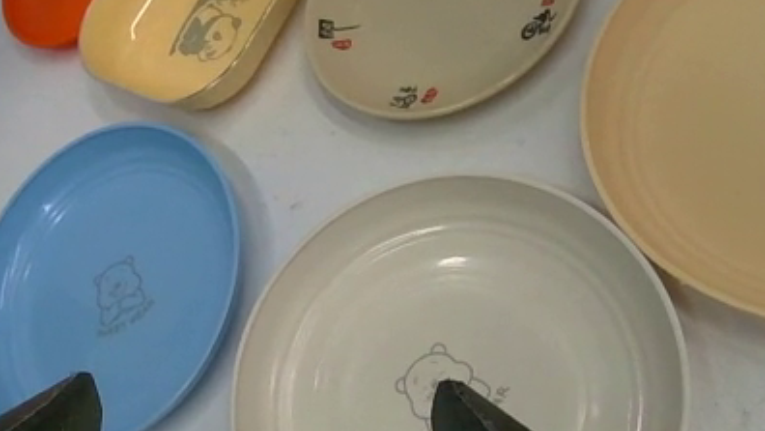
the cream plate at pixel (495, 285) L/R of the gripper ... right
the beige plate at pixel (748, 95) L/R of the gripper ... right
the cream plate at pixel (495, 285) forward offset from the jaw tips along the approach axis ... 5.7 inches
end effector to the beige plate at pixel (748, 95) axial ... 7.4 inches
